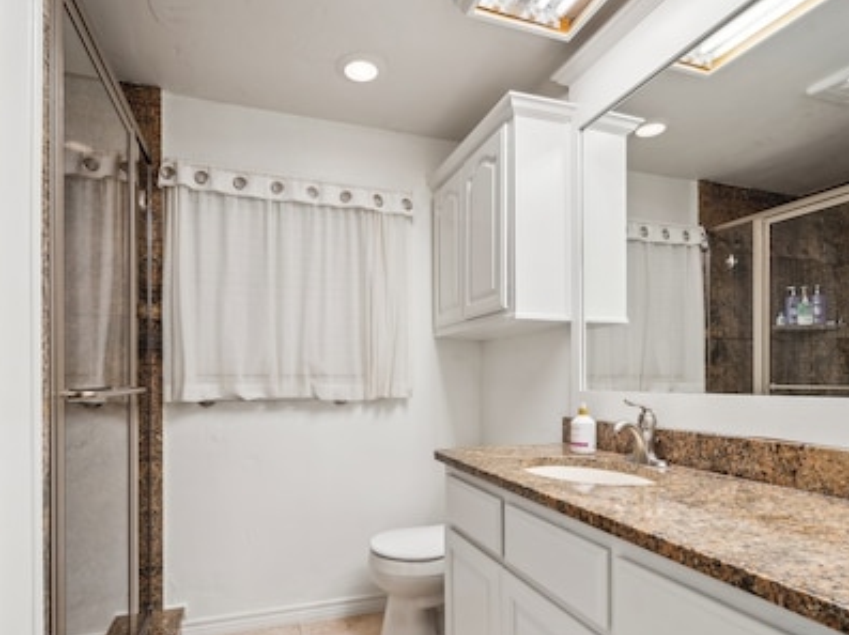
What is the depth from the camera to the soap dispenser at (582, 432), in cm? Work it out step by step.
Edge pixels: (582, 404), (582, 454)
Actual span parallel to the image plane: about 17.8 cm
Span in the image = 454 - 404 = 50 px
Focal length: about 480 px
Distance = focal length * actual span / span in the image = 480 * 17.8 / 50 = 170.9 cm
